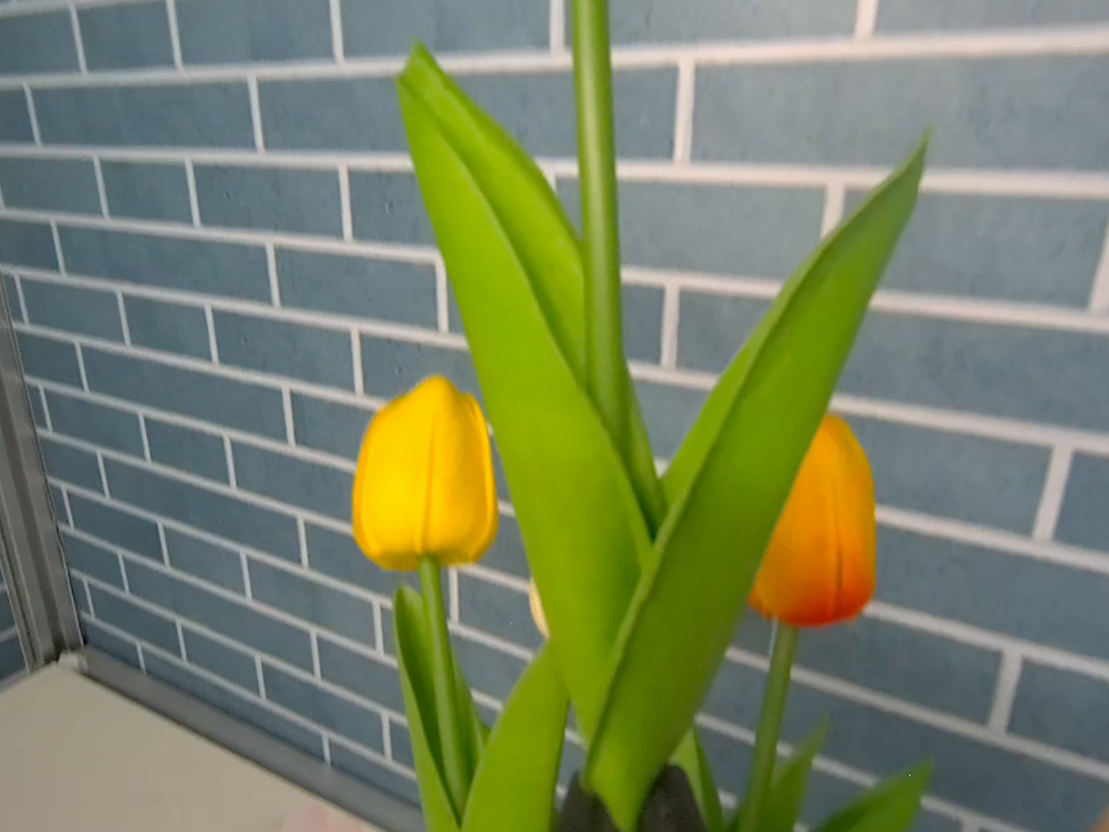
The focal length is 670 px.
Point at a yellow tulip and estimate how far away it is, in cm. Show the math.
Position in the image: (421, 484)
Opposite edges: (419, 383), (426, 557)
Size in pixels = sqrt((426 - 419)**2 + (557 - 383)**2) = 174 px
Real size ~ 3.7 cm
Distance = focal length * real size / size in pixels = 670 * 3.7 / 174 = 14.2 cm
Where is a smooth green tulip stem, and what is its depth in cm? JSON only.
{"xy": [606, 374], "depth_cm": 8.2}
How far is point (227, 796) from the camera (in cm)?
45.3
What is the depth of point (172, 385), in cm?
46.1
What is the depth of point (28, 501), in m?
0.548
